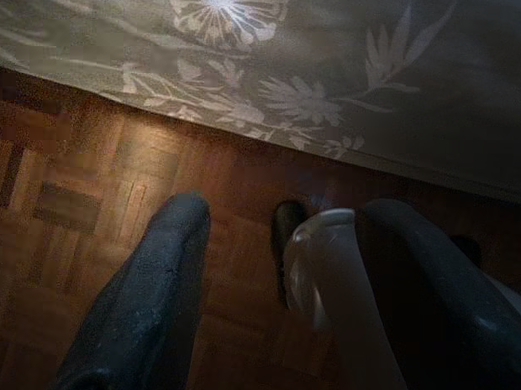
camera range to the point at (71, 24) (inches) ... 10.4
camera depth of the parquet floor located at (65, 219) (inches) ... 26.1
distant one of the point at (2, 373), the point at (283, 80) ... point at (2, 373)
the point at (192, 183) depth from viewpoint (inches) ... 25.5
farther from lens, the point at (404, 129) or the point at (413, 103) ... point at (404, 129)
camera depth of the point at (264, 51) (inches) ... 9.7
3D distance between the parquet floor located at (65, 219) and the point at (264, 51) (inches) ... 23.2
